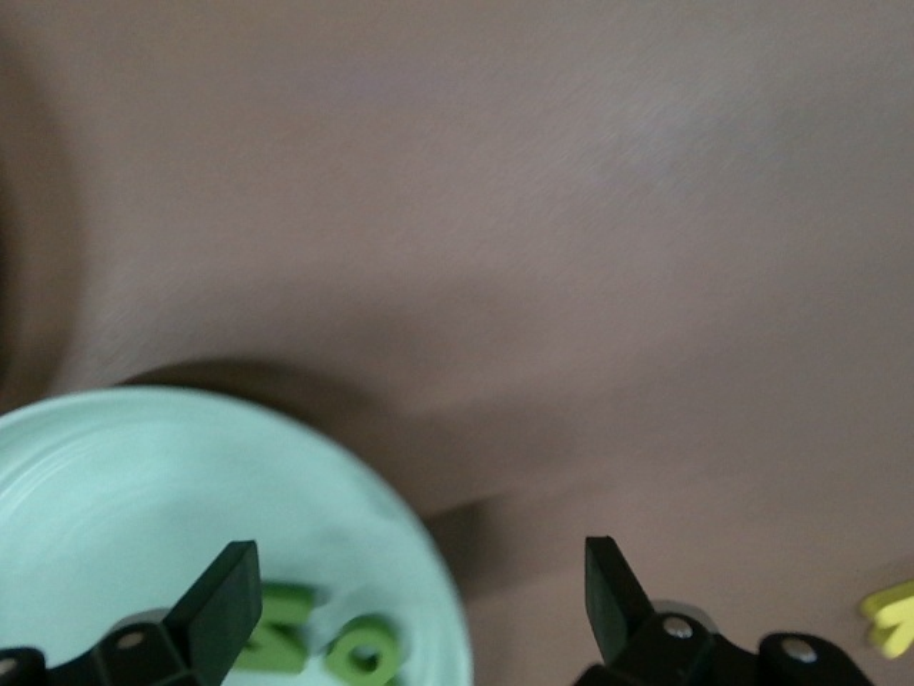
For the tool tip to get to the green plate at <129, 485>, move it 10.5 centimetres to the left, 0.7 centimetres up and 3.1 centimetres forward.
